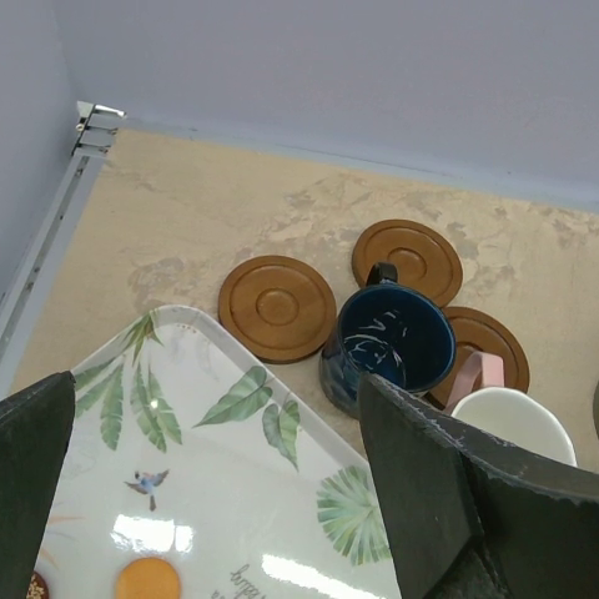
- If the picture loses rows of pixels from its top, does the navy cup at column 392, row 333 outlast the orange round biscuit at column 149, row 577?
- no
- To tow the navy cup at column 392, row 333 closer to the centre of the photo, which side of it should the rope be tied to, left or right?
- left
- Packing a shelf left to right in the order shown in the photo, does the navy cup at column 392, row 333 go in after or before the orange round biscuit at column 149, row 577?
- after
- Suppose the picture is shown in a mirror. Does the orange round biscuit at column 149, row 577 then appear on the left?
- no
